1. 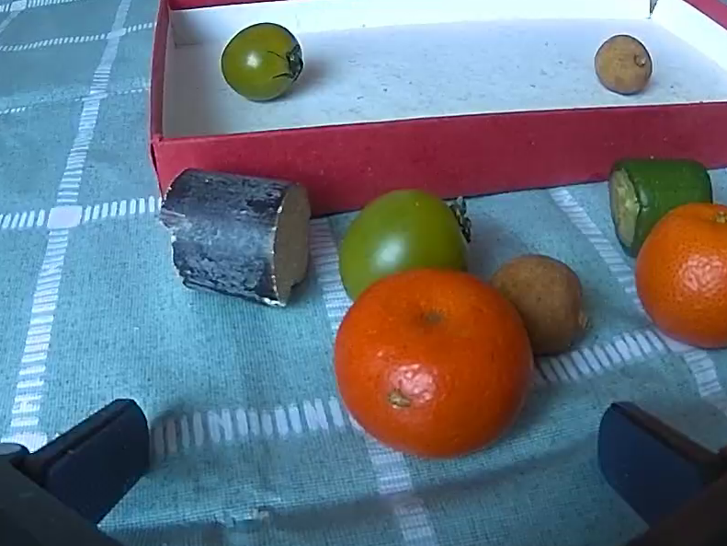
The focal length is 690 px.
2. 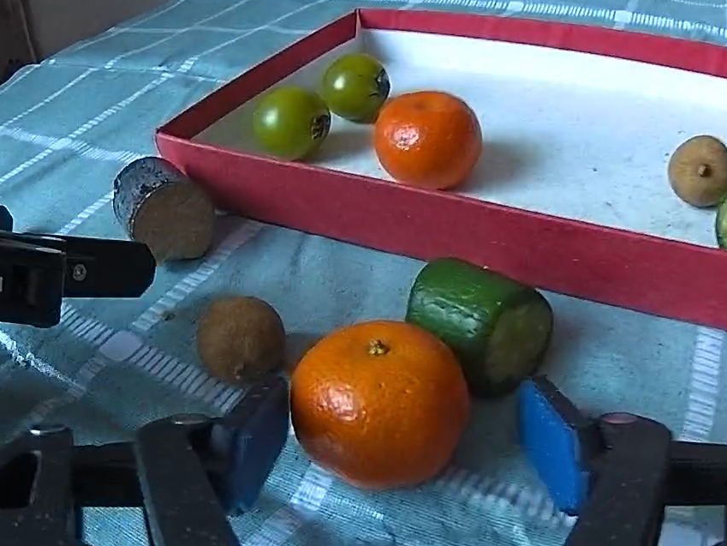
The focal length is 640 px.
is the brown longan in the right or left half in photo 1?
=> right
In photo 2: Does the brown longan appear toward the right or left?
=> left
